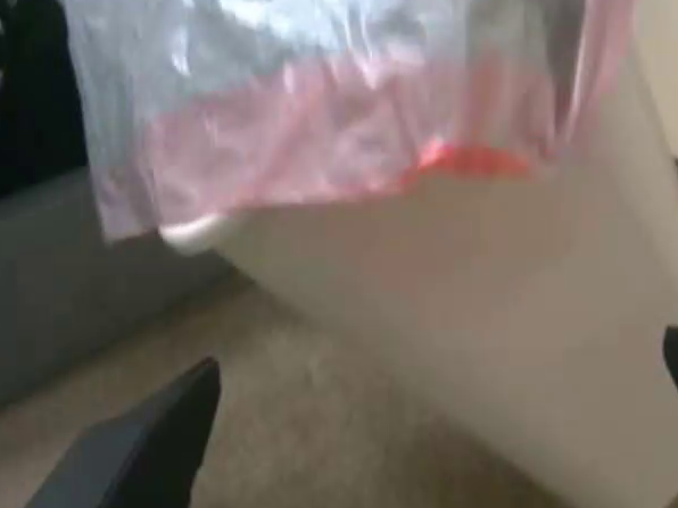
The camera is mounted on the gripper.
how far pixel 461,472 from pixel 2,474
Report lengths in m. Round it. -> 0.53 metres
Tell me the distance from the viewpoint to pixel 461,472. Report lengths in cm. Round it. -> 56 centimetres
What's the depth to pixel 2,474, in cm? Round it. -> 68 centimetres
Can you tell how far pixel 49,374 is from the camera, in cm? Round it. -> 75 centimetres
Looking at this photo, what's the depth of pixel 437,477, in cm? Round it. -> 56 centimetres
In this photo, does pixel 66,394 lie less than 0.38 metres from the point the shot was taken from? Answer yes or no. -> no
